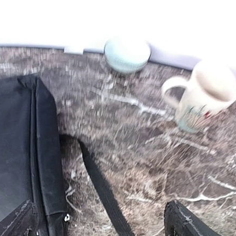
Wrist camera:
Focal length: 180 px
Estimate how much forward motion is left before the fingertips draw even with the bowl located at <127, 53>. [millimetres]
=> 394 mm
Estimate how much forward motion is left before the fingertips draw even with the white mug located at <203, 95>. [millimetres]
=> 187 mm
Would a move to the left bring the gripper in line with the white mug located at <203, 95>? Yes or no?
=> No
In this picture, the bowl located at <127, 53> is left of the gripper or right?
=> Right
